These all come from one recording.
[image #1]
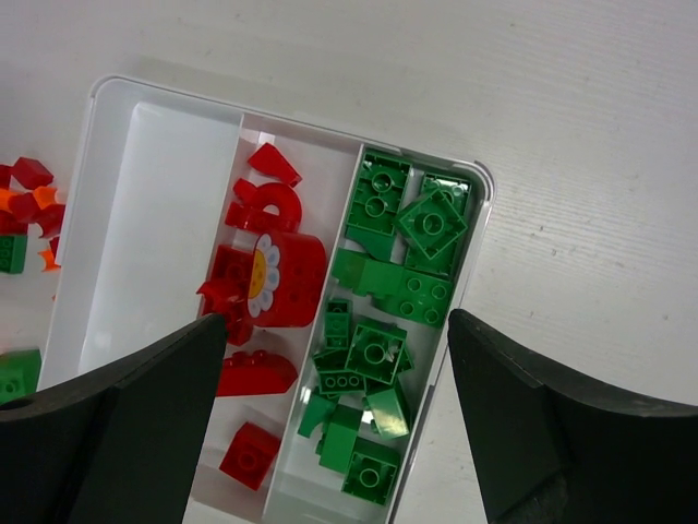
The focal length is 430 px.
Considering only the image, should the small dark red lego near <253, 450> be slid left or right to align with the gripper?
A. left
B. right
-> B
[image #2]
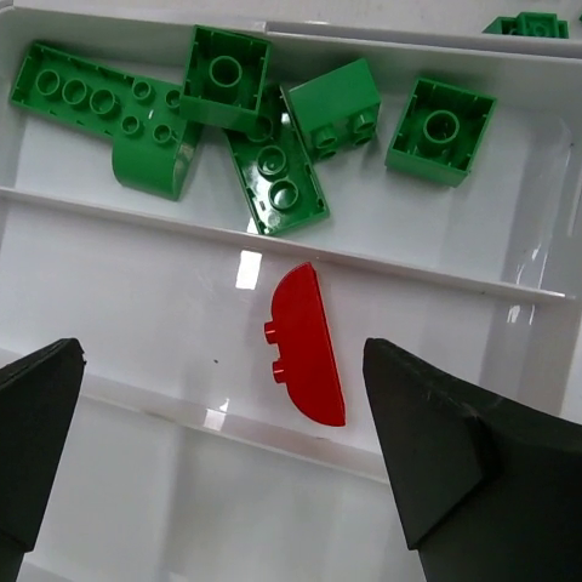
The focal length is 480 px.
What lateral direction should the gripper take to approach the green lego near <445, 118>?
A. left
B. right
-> B
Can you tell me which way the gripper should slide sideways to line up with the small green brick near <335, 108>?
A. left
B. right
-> B
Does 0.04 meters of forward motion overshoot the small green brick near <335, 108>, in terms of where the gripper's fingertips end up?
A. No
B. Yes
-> A
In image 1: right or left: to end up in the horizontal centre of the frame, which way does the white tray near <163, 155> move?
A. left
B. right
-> B
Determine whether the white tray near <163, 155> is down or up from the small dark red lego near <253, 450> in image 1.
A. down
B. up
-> B
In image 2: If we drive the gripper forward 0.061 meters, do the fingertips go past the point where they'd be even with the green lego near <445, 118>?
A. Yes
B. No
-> B
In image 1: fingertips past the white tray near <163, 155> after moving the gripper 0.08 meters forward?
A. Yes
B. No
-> B
